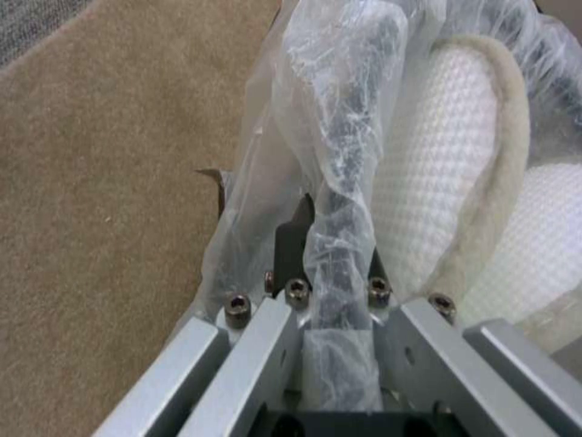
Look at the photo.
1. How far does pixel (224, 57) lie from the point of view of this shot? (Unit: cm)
about 42.3 cm
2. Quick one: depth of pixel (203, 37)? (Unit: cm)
about 41.5 cm
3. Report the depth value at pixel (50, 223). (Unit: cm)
about 28.9 cm
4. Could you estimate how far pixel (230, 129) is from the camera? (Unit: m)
about 0.403 m
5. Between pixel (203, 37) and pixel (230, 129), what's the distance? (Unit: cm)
about 10.9 cm
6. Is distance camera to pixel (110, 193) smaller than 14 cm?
no
